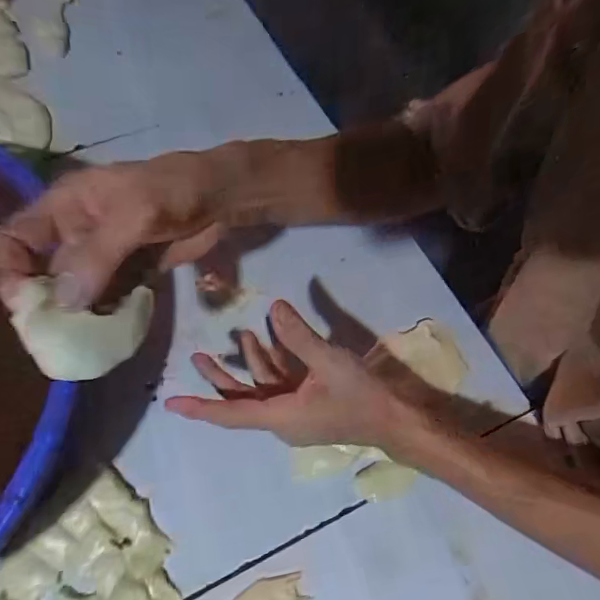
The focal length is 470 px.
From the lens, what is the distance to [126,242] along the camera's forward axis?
23.3 cm

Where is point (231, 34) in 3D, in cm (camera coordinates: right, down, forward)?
(-10.3, -39.8, 71.2)

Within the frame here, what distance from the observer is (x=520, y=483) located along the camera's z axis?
30.8cm

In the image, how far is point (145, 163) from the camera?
0.25 meters

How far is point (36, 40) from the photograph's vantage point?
625 millimetres

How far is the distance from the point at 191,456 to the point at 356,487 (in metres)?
0.15

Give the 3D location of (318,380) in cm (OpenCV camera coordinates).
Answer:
(1.3, 5.5, 31.9)

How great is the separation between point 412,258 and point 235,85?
43.9cm

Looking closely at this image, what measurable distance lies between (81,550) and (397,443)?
0.878 feet

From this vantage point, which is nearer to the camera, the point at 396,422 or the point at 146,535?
the point at 396,422

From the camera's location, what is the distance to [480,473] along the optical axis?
0.31 meters

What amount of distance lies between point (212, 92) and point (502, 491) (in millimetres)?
682

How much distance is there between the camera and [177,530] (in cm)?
39.5

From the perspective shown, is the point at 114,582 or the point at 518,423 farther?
the point at 518,423

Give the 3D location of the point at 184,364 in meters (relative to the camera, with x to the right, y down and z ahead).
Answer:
(-0.112, 0.062, 0.456)

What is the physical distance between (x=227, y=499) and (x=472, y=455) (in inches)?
8.46

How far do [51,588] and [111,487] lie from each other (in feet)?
0.27

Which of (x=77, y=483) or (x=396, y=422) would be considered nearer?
(x=396, y=422)

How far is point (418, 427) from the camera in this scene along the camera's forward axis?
0.32 m

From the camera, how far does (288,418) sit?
0.32 meters

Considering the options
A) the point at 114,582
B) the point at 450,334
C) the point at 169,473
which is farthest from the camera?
the point at 450,334

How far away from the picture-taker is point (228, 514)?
0.41m

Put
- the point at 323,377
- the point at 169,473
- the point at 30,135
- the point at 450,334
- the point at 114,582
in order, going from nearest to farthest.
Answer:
the point at 323,377 < the point at 114,582 < the point at 169,473 < the point at 450,334 < the point at 30,135
